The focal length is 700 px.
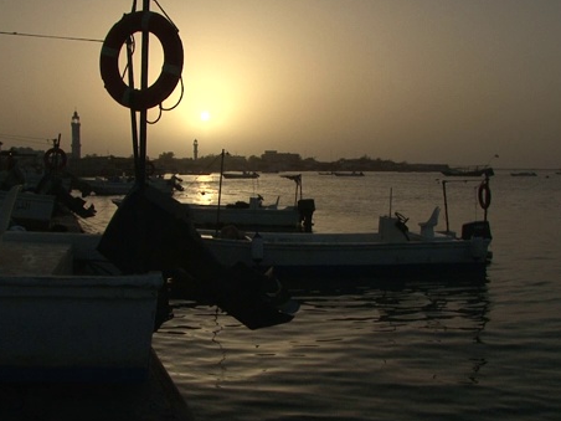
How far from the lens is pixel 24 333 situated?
5.71m

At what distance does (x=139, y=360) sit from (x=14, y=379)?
1.06m

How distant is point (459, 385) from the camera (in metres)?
9.87

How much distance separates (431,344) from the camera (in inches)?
498

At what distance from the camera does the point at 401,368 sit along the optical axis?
10.8m

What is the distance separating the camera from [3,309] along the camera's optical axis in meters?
5.64

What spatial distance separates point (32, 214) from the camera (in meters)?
23.4

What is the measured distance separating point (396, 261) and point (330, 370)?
9693 mm

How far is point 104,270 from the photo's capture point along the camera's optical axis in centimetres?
885

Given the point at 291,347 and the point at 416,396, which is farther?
the point at 291,347

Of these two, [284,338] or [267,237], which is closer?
[284,338]

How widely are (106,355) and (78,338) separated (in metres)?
0.29

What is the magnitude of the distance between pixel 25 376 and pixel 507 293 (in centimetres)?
1541

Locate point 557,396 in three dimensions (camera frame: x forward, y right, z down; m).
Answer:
(9.50, 3.74, 2.51)

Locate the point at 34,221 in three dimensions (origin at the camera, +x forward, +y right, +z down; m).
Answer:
(23.43, -8.35, 0.38)

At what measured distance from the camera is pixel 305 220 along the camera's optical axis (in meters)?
32.2

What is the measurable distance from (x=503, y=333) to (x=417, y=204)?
60810 mm

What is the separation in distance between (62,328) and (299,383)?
4.57 m

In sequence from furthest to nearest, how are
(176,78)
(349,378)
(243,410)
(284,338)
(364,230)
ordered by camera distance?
(364,230) > (284,338) > (349,378) > (243,410) > (176,78)

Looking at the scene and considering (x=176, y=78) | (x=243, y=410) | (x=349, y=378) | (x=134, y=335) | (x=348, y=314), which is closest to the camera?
(x=134, y=335)

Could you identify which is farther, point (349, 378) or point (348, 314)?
point (348, 314)

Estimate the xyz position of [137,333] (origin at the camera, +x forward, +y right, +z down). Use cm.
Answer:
(585, -121, 104)

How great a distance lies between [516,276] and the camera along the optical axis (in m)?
22.2
